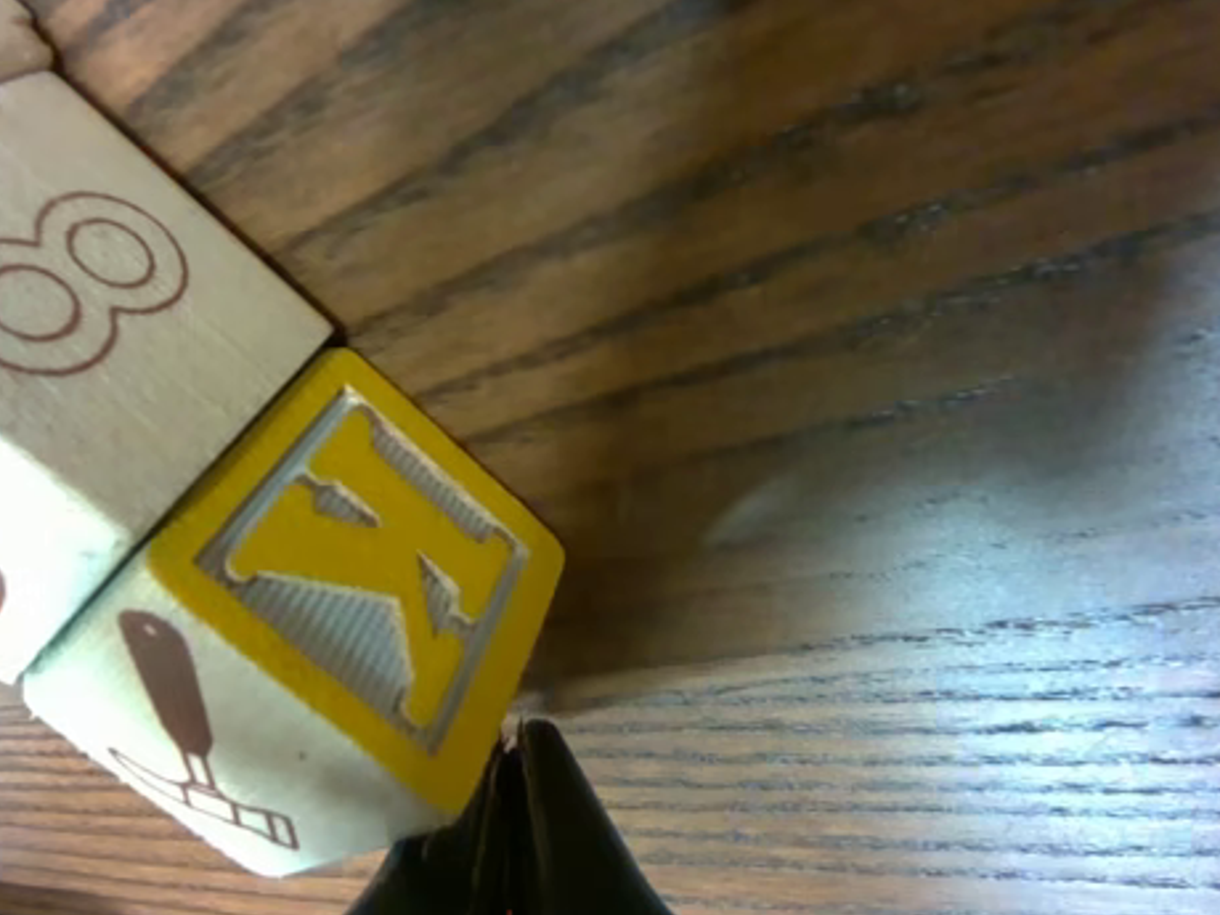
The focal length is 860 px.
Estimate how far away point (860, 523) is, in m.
0.072
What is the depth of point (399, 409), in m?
0.076
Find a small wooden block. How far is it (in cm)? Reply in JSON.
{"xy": [279, 677], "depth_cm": 5.8}
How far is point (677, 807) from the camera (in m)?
0.105
